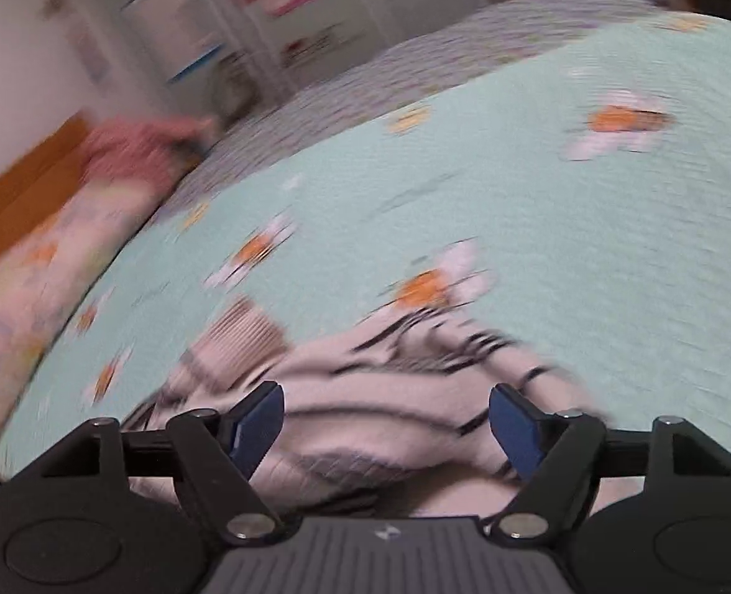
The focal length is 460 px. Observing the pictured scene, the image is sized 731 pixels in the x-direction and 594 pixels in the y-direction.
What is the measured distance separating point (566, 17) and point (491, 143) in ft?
1.984

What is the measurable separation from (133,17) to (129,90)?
0.460 m

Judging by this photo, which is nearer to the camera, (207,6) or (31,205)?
(31,205)

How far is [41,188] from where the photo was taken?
1527 millimetres

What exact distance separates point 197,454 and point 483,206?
439 millimetres

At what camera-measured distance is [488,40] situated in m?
0.980

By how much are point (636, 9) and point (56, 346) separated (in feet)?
5.028

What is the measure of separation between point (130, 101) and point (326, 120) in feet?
6.135

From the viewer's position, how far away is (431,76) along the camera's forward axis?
3.120ft

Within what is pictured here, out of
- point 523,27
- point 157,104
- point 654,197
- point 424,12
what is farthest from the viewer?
point 157,104

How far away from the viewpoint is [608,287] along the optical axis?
31.0 cm

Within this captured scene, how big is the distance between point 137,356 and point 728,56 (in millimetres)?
968

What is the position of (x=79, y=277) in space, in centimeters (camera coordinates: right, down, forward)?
(-77.3, -4.7, 108.2)

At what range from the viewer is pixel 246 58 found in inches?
89.68

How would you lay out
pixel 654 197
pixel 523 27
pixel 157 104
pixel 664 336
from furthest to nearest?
1. pixel 157 104
2. pixel 523 27
3. pixel 654 197
4. pixel 664 336

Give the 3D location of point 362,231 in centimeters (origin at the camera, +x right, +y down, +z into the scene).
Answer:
(-0.4, -8.0, 56.4)

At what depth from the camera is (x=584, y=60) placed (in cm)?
62.7

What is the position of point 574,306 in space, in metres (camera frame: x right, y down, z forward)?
(0.151, 0.008, 0.314)

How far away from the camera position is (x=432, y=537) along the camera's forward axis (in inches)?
2.21

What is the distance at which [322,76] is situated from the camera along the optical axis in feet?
7.564

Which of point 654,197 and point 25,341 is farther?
point 25,341

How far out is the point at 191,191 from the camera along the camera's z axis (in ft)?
4.279

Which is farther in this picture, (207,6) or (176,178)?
(207,6)
